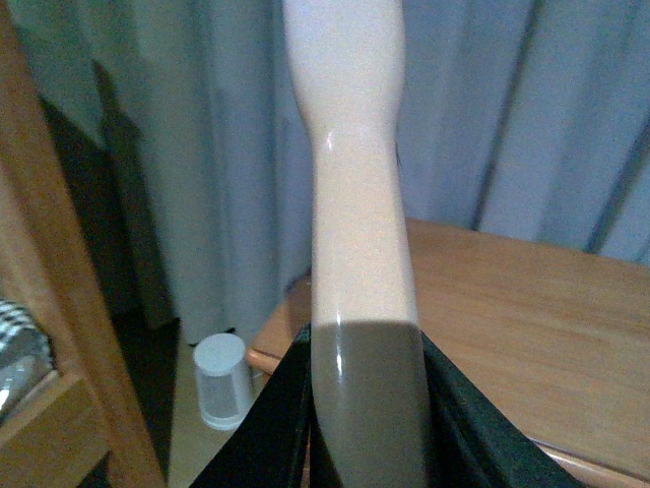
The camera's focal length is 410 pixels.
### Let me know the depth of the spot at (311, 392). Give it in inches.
Depth: 3.2 inches.

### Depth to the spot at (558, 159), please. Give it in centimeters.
The depth is 56.3 centimeters.

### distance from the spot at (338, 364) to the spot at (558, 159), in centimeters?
~60.2 centimeters

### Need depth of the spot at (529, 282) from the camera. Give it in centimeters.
It's about 57.9 centimeters away.

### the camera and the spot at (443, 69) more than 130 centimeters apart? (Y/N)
N

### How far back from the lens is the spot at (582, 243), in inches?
Estimated at 24.6 inches.

